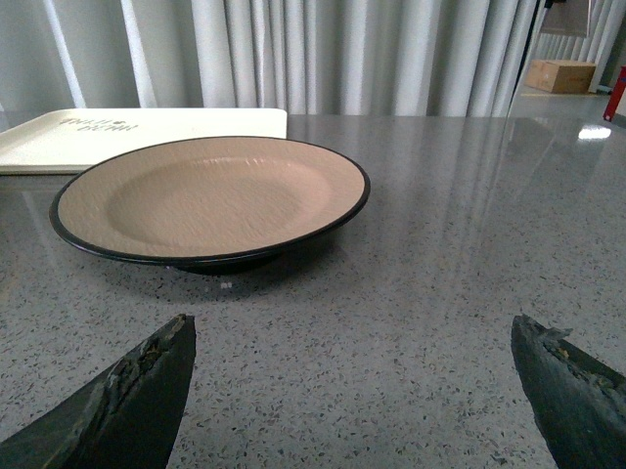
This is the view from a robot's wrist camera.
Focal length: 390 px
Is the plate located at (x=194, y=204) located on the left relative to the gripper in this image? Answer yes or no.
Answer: Yes.
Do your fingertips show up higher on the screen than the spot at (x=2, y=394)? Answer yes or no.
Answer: Yes.
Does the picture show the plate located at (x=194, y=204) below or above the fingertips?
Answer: Above.
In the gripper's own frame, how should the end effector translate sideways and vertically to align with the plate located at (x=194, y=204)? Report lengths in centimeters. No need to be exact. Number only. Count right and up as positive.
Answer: [-11, -6]
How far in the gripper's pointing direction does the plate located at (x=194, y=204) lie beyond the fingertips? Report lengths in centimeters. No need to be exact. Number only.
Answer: 21
